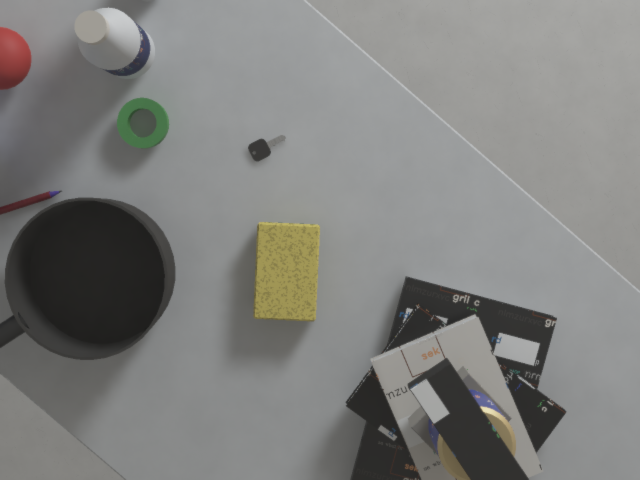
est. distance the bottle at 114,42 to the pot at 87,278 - 0.30 metres.
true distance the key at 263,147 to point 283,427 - 0.31 metres.
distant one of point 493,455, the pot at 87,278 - The pot at 87,278.
